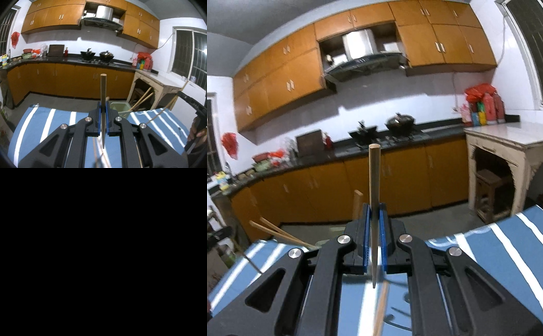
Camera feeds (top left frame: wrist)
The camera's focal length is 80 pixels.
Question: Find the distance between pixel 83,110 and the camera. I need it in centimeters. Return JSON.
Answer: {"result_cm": 131.7}

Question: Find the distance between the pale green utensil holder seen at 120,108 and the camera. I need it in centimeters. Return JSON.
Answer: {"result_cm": 37.7}

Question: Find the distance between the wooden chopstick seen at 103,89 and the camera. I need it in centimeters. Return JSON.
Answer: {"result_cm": 9.8}

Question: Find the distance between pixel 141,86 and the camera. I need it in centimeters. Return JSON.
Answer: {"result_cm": 170.2}

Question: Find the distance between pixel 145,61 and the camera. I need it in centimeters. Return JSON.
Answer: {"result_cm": 178.0}

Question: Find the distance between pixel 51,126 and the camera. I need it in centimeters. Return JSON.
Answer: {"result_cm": 29.4}

